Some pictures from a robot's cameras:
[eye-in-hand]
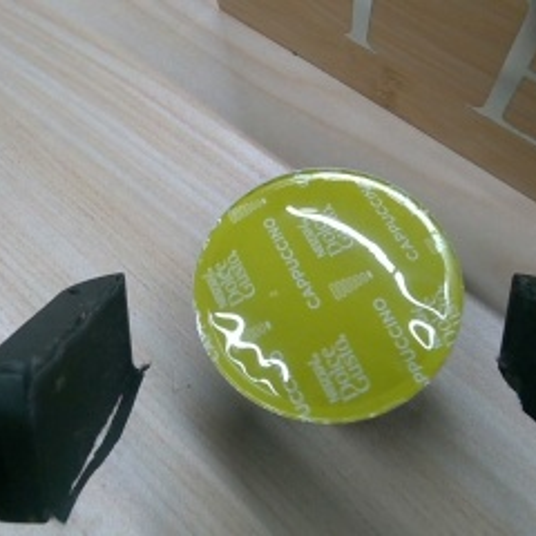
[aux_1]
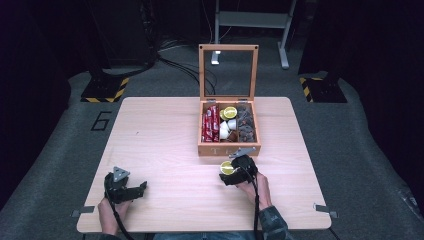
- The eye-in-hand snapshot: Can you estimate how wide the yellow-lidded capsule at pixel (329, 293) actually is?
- The yellow-lidded capsule at pixel (329, 293): about 0.051 metres.
